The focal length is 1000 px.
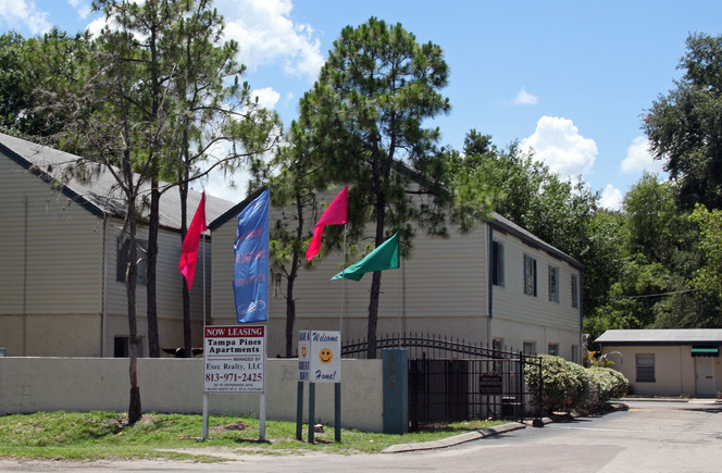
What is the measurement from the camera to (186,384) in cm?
2365

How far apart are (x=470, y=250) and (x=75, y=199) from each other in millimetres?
11301

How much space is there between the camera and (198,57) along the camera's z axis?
81.0ft

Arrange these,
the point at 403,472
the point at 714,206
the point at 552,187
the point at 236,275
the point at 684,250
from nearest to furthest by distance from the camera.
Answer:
the point at 403,472, the point at 236,275, the point at 714,206, the point at 552,187, the point at 684,250

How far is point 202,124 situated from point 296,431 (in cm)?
790

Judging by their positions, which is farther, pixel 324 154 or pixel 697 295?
pixel 697 295

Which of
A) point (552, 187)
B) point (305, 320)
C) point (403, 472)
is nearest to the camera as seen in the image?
point (403, 472)

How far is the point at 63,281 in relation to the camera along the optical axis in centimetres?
2798

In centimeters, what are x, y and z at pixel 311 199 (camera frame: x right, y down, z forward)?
(-139, -104, 2802)

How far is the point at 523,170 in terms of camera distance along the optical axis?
5454 centimetres

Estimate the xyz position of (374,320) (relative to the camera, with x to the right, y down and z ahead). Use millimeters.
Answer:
(327, 2078, 25021)

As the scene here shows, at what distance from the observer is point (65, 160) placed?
96.4ft

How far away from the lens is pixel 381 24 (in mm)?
24527

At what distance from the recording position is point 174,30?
24395 mm

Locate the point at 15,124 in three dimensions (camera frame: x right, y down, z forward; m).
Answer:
(-17.85, -5.80, 50.60)

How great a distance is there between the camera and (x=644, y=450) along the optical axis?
2055cm

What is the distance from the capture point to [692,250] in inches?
2250

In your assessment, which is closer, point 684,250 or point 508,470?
point 508,470

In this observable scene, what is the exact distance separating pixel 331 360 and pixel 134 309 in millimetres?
5985

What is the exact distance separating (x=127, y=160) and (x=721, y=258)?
14.6m

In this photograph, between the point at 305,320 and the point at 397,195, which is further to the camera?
the point at 305,320

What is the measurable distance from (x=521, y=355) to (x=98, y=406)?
35.3 feet

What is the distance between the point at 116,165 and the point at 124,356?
20.3 feet
